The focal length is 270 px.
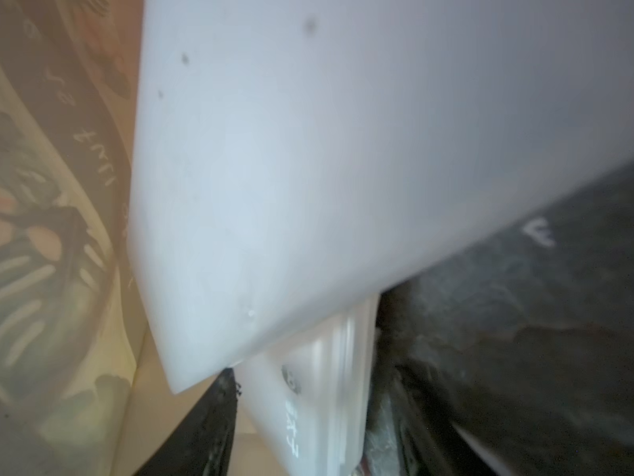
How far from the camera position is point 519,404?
0.056 meters

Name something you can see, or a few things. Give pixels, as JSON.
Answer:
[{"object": "translucent white pencil case", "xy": [305, 416]}]

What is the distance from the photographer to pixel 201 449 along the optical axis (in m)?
0.067

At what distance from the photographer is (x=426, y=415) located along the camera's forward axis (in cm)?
7.3

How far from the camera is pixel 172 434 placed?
0.068m

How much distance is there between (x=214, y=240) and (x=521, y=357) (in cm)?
8.1

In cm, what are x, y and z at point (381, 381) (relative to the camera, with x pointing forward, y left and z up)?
(10.0, -2.4, -4.9)

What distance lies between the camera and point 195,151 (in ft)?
0.250

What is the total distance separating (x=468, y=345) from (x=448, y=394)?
0.017 meters

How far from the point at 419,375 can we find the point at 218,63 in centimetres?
9.8

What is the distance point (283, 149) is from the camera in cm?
5.7

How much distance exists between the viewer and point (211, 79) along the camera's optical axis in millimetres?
66

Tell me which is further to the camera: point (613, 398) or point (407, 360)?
point (407, 360)

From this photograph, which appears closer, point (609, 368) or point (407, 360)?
point (609, 368)

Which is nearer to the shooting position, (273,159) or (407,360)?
(273,159)

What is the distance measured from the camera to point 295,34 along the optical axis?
52mm

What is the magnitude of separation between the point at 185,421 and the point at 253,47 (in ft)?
0.291

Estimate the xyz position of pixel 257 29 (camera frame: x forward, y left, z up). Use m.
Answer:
(0.057, 0.013, 0.042)
